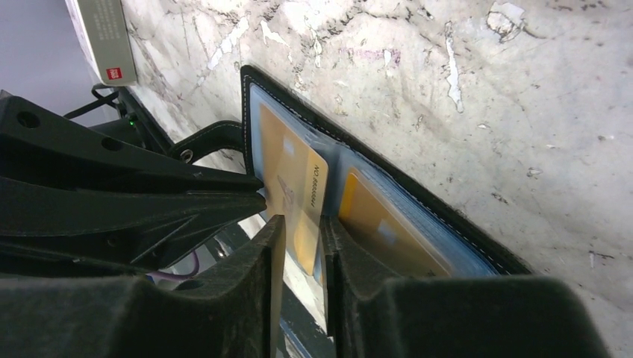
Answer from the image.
**left/right distance from the fingertips to the white box near (98, 18)**
18.8cm to the left

**Would you say the card holder near (333, 142) is left or right of the gripper?**
Right

**what is distance of the gold credit card near (295, 167) to the camera**
15.0cm

**By how much should the gripper move forward to bring its tips level with the white box near (98, 18)?**
21.6cm

**What is the projected distance from the fingertips to the card holder near (333, 142) along the approach direction?**
1.3cm

